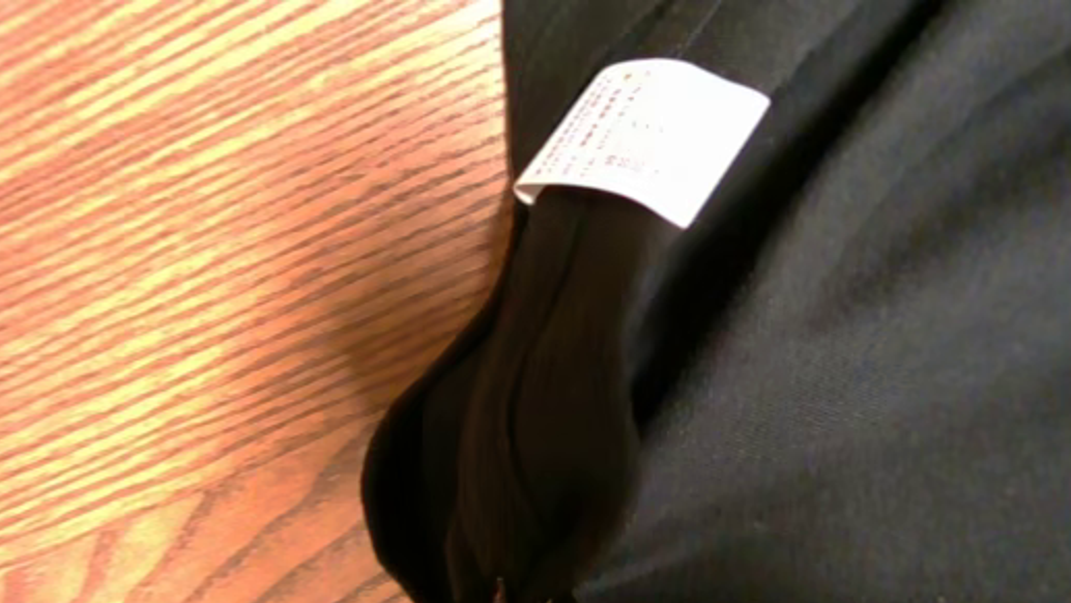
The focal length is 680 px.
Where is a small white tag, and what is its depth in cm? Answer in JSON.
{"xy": [653, 133], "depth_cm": 16.5}
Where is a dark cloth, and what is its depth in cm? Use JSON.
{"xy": [792, 427], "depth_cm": 18.3}
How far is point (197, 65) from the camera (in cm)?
15.7
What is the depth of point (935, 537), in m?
0.191
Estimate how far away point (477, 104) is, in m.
0.158
